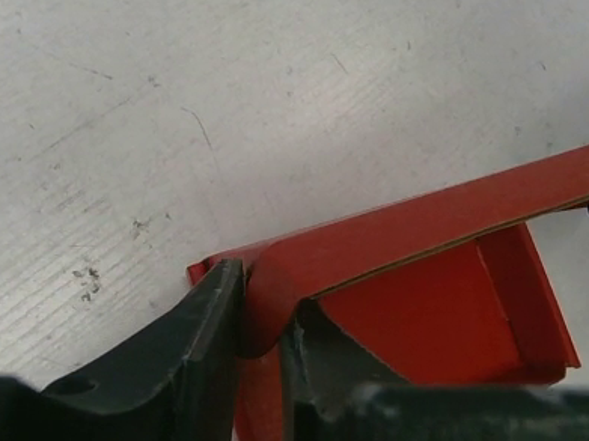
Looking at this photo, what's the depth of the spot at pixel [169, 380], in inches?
3.0 inches
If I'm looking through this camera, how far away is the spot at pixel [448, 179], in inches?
10.2 inches
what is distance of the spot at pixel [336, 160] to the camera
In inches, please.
9.6 inches
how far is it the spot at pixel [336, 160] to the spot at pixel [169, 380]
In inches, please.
7.0 inches
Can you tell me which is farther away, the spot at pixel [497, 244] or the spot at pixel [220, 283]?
The spot at pixel [497, 244]
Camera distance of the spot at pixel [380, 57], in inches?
10.2 inches
